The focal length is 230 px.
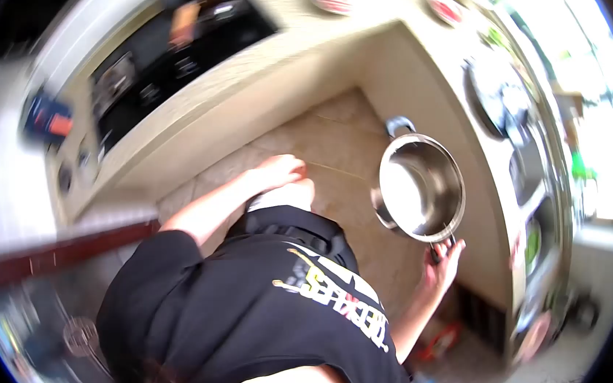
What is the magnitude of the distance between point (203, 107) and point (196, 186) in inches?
38.40

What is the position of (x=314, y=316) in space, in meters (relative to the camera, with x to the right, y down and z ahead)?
(0.009, 0.126, 0.202)

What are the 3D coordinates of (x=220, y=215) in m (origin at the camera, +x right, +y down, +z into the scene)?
(-0.156, 0.044, 0.389)

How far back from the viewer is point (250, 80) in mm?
584

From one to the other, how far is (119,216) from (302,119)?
4.045 feet

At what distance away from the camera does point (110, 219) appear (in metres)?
0.841

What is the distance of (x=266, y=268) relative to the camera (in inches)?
8.39

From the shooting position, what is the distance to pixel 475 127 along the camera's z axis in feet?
1.817

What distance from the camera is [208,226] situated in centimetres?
37.4

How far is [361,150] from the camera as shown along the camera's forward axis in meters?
1.398

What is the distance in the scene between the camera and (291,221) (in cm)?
42.8

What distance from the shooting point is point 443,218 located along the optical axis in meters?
0.445

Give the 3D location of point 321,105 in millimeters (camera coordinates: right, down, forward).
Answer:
(94, -506, 1263)

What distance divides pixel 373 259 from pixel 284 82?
3.584 ft

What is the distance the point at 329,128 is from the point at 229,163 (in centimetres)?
67.2

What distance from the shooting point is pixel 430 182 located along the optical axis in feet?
1.539
